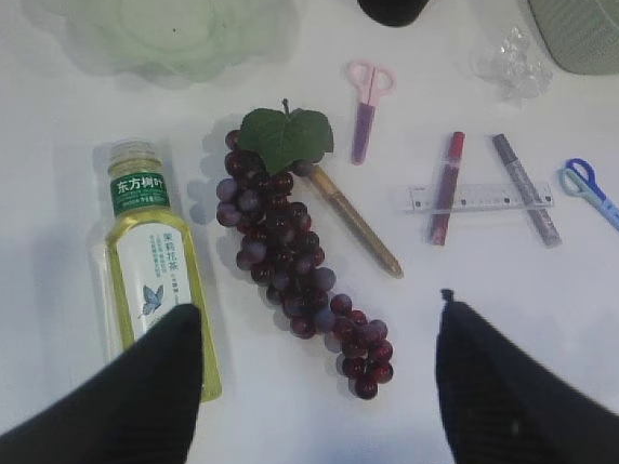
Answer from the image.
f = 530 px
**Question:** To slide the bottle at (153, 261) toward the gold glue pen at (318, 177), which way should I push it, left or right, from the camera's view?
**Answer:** right

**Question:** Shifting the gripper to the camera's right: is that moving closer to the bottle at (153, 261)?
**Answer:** no

